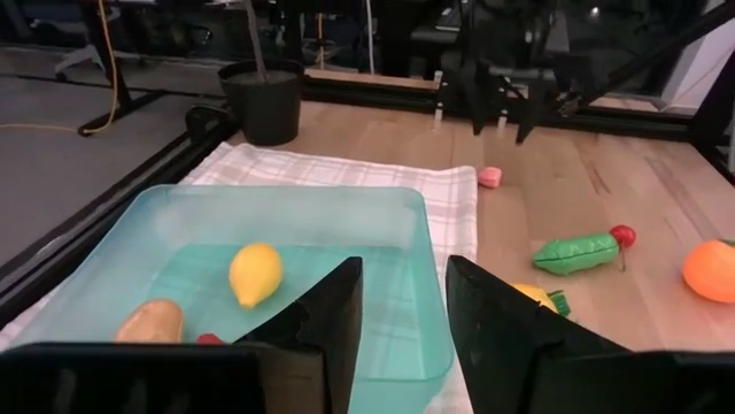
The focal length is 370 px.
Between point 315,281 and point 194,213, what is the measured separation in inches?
5.30

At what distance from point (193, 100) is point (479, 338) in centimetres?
298.4

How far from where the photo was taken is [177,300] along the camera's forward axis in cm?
31.7

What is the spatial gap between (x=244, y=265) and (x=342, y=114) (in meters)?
0.406

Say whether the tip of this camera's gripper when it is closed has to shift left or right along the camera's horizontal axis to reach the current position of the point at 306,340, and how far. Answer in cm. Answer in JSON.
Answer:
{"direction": "left", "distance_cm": 2.1}

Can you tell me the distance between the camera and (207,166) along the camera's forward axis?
49.3cm

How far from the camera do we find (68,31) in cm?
315.7

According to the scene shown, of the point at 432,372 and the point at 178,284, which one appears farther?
the point at 178,284

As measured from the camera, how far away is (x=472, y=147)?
1.827 ft

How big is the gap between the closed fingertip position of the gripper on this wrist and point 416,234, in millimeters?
237

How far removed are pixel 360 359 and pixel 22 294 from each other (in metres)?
0.287

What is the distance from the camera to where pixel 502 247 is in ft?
1.259

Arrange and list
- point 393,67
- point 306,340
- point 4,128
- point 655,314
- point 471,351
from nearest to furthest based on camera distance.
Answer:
point 306,340, point 471,351, point 655,314, point 393,67, point 4,128

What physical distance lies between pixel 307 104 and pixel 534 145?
1.282ft

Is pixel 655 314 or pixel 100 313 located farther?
pixel 655 314

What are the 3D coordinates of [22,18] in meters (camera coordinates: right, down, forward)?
(-3.007, -1.653, 3.191)

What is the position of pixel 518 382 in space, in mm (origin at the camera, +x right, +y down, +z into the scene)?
(25, 29, 63)

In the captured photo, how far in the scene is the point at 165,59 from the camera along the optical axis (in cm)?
334.9

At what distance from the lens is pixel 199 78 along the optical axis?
296.4cm

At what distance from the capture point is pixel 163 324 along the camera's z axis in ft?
0.831

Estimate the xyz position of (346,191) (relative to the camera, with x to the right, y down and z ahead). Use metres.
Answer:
(-0.023, -0.018, 0.350)

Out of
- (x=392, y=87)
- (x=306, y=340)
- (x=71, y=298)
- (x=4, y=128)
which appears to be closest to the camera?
(x=306, y=340)

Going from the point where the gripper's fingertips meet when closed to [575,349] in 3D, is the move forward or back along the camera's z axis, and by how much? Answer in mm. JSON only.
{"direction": "back", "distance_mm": 52}

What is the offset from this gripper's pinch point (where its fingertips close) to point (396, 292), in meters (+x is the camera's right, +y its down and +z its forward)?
(0.013, 0.053, 0.221)

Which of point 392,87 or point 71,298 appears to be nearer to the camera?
point 71,298

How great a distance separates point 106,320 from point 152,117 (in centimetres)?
256.9

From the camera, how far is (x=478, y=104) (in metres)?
0.468
